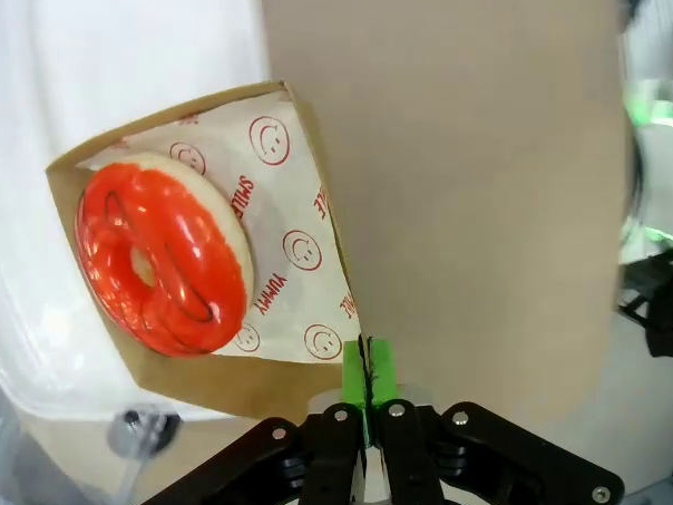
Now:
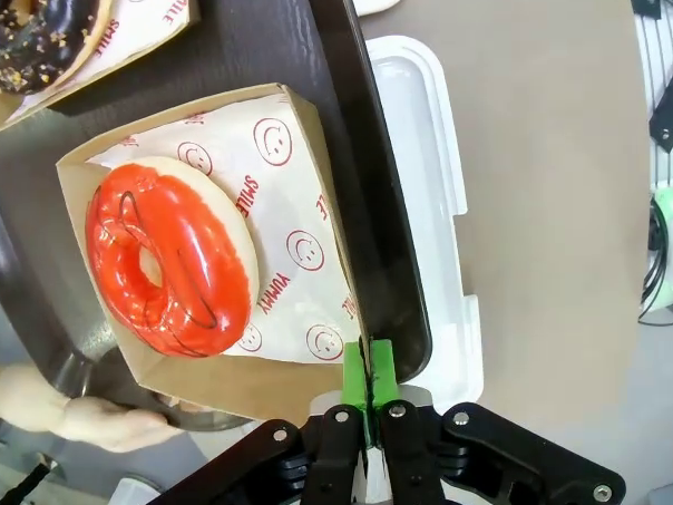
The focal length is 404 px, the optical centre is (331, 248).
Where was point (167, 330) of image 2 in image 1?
moved
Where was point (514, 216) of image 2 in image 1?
[371, 3]
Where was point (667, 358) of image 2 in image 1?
[613, 365]
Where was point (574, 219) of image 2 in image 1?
[488, 21]
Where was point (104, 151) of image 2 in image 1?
moved
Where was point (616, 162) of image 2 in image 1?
out of view
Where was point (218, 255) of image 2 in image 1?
moved
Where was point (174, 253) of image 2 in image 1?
moved
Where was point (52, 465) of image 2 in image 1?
out of view
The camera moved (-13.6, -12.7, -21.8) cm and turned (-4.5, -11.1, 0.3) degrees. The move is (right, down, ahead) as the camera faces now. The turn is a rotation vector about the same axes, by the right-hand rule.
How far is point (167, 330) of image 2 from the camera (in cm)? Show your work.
Same point in image 1: it moved, so can't triangulate
Estimated depth ≈ 15.5 cm
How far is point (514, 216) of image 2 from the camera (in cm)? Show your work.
Same point in image 1: (371, 3)
Lens distortion: too large to triangulate
Estimated depth ≈ 40.6 cm
